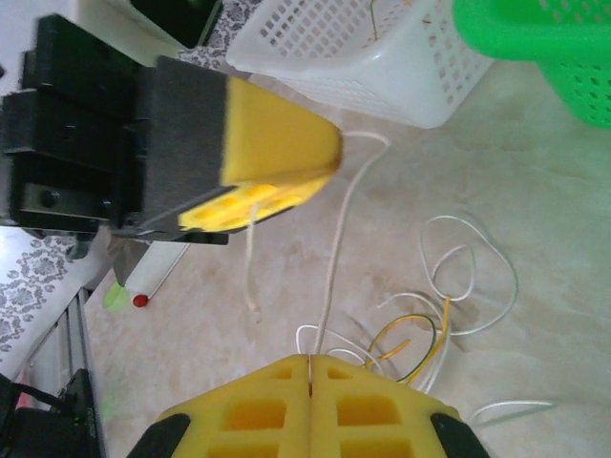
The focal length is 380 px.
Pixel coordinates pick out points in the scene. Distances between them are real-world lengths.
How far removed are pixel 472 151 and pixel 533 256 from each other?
0.299 feet

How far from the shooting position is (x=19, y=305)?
0.606 m

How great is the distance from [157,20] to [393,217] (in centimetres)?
19.0

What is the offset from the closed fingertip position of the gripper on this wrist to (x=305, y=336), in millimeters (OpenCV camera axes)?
(-1, 39, 178)

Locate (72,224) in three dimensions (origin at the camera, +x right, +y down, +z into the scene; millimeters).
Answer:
(-86, -3, 137)

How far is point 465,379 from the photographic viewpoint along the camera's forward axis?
0.622ft

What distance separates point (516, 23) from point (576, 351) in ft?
0.475

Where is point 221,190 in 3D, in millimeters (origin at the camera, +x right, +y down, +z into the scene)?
(-26, -13, 117)

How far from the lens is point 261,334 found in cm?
30.2

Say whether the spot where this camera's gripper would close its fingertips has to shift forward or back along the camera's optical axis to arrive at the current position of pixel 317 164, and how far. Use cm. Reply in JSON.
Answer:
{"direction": "forward", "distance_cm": 2.9}

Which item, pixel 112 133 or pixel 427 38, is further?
pixel 427 38

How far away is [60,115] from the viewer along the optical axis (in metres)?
0.120

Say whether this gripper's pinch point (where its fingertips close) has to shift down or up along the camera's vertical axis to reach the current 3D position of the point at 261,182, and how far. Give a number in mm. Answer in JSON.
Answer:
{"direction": "up", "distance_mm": 51}

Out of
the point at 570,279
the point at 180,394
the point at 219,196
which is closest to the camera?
the point at 219,196

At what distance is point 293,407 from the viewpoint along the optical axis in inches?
2.60

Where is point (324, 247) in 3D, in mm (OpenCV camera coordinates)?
(15, 12, 305)

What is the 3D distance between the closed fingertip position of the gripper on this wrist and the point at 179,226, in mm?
76

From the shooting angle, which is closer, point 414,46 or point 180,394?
point 414,46

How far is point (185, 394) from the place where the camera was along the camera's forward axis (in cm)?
32.5

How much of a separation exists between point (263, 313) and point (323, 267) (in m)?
0.065

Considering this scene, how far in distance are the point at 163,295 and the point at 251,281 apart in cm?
15.4

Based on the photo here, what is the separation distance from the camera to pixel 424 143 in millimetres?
290

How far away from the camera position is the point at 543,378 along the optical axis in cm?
16.9

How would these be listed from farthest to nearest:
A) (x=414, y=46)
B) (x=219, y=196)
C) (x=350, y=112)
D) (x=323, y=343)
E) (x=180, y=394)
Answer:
1. (x=350, y=112)
2. (x=180, y=394)
3. (x=323, y=343)
4. (x=414, y=46)
5. (x=219, y=196)

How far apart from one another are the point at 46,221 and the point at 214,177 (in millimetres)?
64

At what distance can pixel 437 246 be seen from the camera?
0.238 m

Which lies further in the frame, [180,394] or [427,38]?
[180,394]
